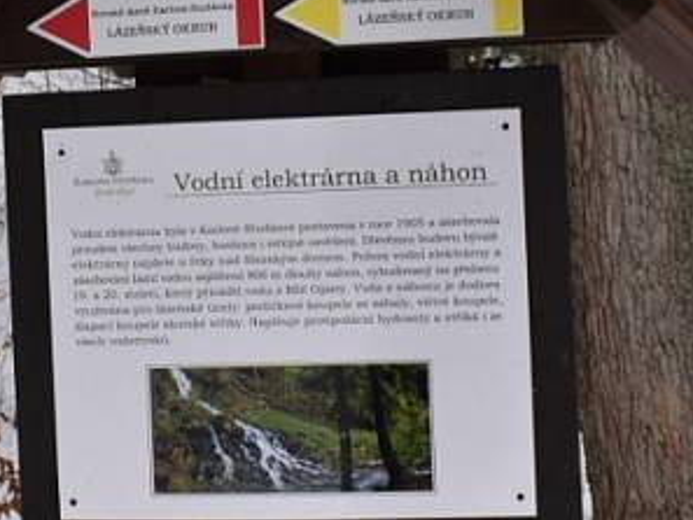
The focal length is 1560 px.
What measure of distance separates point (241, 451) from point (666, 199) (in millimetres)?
1591

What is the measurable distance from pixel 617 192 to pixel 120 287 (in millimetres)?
1619

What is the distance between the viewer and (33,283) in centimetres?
281

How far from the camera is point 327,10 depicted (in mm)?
2732

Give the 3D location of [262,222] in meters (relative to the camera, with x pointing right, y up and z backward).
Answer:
(-0.15, 0.07, -2.75)

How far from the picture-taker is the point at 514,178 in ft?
8.92

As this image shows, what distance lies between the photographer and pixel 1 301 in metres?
11.3

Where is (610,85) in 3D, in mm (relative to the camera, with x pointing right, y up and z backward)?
(660, 442, -3972)

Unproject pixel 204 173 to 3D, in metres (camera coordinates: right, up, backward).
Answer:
(-0.25, 0.15, -2.75)

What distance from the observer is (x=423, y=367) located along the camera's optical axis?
275cm

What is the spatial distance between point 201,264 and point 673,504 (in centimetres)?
171

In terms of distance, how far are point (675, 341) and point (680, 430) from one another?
0.22 metres

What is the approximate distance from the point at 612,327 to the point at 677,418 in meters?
0.27

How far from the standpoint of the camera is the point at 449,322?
108 inches

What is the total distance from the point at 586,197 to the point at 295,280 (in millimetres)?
1470

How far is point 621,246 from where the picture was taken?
156 inches

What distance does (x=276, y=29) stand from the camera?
2738 mm

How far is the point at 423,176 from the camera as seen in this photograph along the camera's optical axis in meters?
2.72
